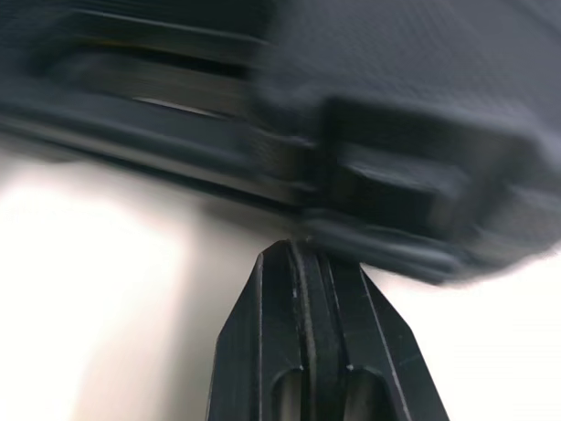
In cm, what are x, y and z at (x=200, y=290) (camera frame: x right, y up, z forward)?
(-2.3, -2.3, 10.2)

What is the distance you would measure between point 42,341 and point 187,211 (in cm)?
5.7

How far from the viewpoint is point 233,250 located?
0.103 meters

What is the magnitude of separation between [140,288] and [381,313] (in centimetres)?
7.3

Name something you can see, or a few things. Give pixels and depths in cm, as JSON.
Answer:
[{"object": "blurred latch", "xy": [388, 190], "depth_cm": 5.8}]

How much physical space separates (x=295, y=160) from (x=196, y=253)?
56 millimetres

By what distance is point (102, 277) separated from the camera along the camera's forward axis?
0.109 m

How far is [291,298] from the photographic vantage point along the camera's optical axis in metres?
0.065

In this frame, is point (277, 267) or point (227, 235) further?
point (227, 235)

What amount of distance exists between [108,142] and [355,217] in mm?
60

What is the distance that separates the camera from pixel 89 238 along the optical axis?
11.4cm

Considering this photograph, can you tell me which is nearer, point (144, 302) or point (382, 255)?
point (382, 255)

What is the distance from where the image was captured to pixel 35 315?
4.24 inches

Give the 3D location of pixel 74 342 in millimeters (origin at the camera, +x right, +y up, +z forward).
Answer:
(-60, -38, 102)

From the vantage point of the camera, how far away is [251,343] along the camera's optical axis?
5.9 centimetres

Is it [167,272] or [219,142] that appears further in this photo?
[167,272]

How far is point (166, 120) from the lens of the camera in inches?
3.18

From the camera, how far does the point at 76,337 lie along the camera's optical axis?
10.3cm
